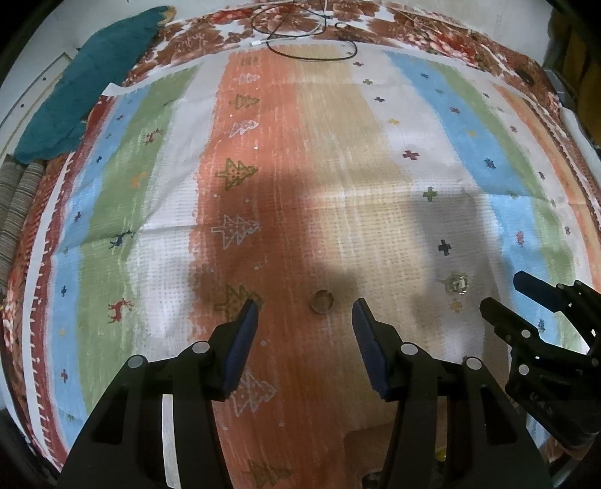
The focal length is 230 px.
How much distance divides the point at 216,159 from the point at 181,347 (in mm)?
193

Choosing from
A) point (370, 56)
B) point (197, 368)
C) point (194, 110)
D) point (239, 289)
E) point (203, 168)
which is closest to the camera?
point (197, 368)

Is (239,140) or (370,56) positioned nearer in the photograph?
(239,140)

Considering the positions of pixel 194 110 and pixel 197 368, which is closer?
pixel 197 368

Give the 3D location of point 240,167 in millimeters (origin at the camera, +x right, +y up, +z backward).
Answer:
(-67, 85, -225)

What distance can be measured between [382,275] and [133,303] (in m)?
0.23

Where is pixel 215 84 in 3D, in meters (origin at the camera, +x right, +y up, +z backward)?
(-0.147, 0.268, -0.288)

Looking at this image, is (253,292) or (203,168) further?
(203,168)

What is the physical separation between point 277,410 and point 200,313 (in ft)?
0.33

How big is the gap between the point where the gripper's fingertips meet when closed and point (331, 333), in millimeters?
54

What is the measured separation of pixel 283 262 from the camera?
19.1cm

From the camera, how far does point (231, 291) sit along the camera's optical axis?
0.592ft

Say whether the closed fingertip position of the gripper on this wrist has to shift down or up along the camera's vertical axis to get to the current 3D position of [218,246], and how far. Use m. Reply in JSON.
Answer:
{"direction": "up", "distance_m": 0.036}

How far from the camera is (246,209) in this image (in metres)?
0.21

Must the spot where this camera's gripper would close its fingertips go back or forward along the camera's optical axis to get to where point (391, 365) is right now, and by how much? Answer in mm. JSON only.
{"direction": "back", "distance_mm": 61}

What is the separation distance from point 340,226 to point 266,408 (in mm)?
164

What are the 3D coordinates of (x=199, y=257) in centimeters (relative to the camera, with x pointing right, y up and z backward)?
(-9.3, -0.8, -19.0)

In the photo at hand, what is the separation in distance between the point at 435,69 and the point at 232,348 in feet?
1.94

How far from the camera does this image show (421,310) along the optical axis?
17.6cm

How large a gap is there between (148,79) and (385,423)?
2.343ft

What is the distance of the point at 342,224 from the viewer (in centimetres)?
20.3

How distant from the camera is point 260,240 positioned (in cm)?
19.7

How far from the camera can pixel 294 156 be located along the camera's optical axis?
0.23m

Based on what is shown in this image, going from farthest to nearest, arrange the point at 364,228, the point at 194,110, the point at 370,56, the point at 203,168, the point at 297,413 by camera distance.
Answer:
the point at 370,56 > the point at 194,110 > the point at 203,168 > the point at 364,228 > the point at 297,413

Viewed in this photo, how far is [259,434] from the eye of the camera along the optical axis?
133 mm

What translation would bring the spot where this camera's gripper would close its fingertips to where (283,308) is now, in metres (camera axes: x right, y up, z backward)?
(-0.016, -0.012, -0.046)

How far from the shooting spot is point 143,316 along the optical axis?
0.17 m
